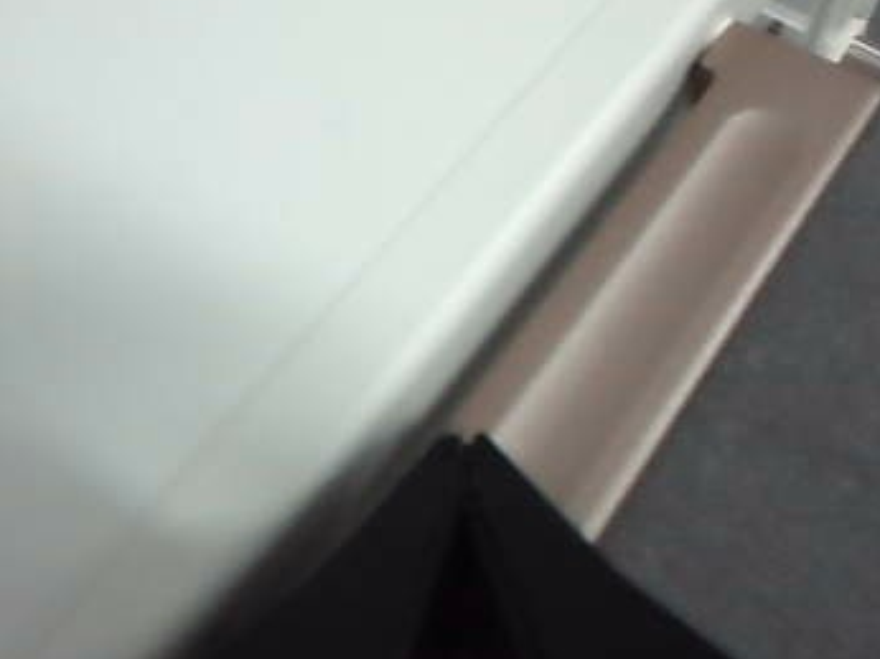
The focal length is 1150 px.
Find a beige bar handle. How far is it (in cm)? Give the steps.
Position in the image: (581, 388)
Edge pixels: (600, 218), (740, 311)
Size in pixels = √((740 − 600)² + (311 − 218)²) = 168 px
Actual size ≈ 2.3 cm
Distance from the camera = focal length × actual size ÷ size in pixels = 1150 × 2.3 ÷ 168 = 15.7 cm
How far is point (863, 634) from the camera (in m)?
0.319
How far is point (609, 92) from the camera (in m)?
0.158
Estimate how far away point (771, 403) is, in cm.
35.8
